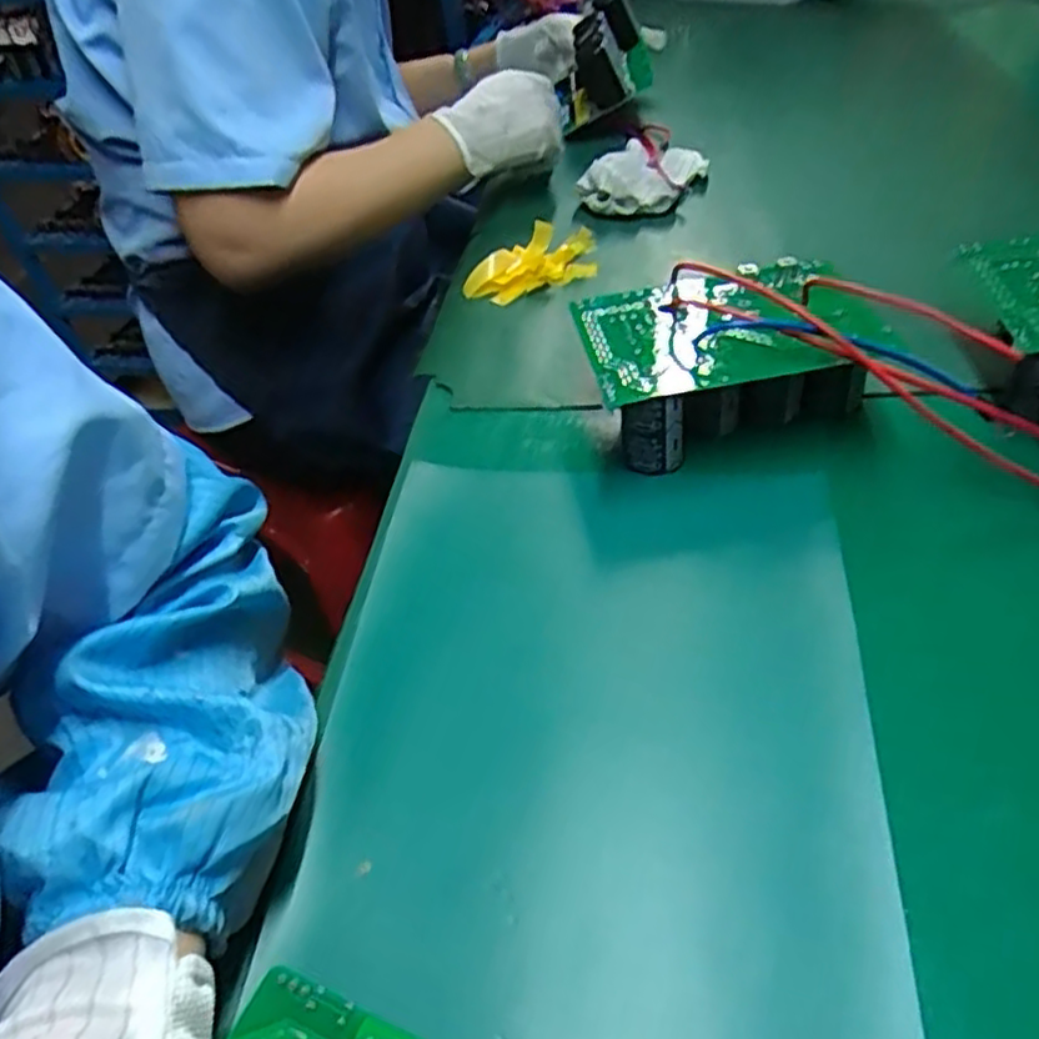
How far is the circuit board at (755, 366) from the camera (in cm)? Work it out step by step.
Opposite edges: (602, 402), (878, 316)
True size ≈ 16.5 cm
Size in the image = √((878 - 602)² + (402 - 316)²) = 289 px
Focal length ≈ 840 px
Depth = focal length · true size / size in the image = 840 · 16.5 / 289 = 48.0 cm
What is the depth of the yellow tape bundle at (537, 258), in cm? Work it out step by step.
Opposite edges: (463, 284), (594, 241)
True size ≈ 10.3 cm
Size in the image = √((594 - 463)² + (284 - 241)²) = 138 px
Depth = focal length · true size / size in the image = 840 · 10.3 / 138 = 62.7 cm
